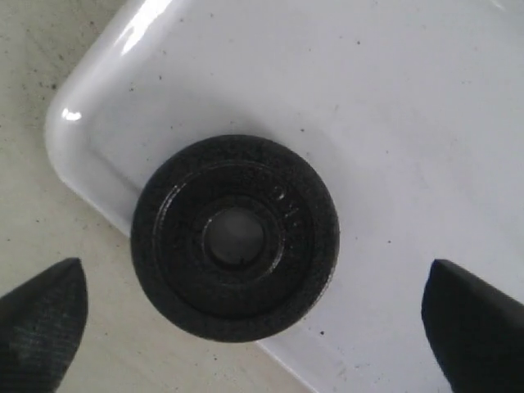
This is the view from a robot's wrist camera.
Question: Suppose you drive the end effector forward by 10 cm. Would you still come up short of the plate at column 234, row 237? True or false?
Answer: false

Question: Suppose you drive the end effector forward by 5 cm. Would you still come up short of the tray at column 394, row 106? True or false?
Answer: true

Question: In the wrist view, how should the gripper be shifted to sit in line with the tray at column 394, row 106? Use a full sentence.
Answer: To face the tray at column 394, row 106 head-on, the hand should translate 6.4 cm to the right and 3.8 cm up.

Question: The gripper needs to line up with the plate at column 234, row 237; what side-to-side move does that take? Use a full sentence.
Answer: The lateral shift required before the jaws line up with the plate at column 234, row 237 is 1.1 cm to the left.

